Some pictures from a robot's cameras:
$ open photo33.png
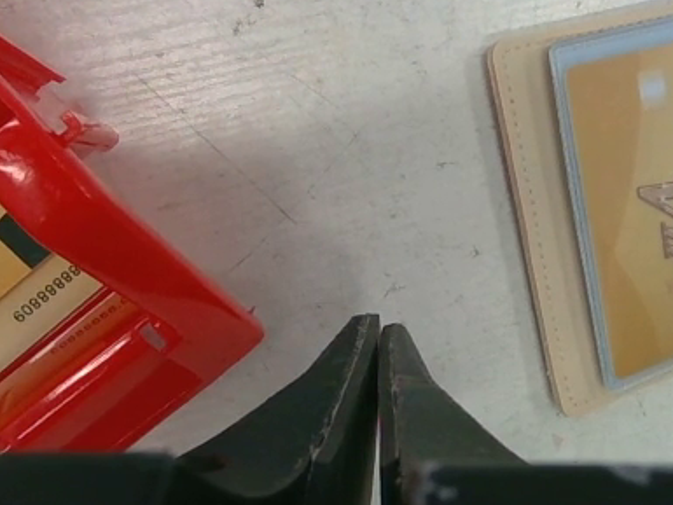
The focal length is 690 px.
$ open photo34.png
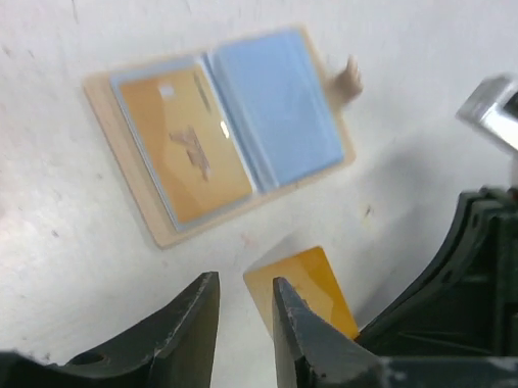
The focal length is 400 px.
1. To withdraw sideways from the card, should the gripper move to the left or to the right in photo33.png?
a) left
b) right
a
